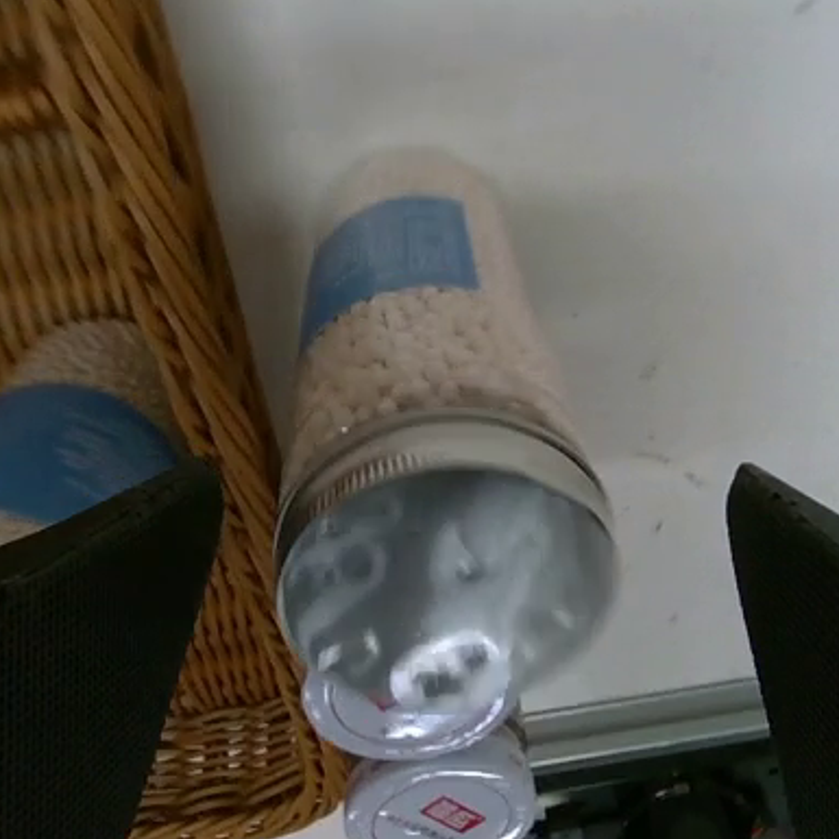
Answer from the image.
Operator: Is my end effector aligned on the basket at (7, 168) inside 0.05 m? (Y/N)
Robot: N.
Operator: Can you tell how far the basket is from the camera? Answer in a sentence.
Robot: The depth is 0.231 m.
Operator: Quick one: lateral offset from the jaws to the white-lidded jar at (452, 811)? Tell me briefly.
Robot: Around 0.011 m to the left.
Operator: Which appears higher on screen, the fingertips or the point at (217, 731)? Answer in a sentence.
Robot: In the photo, the fingertips appear higher than the point at (217, 731).
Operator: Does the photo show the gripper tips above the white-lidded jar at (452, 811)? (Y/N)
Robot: Y.
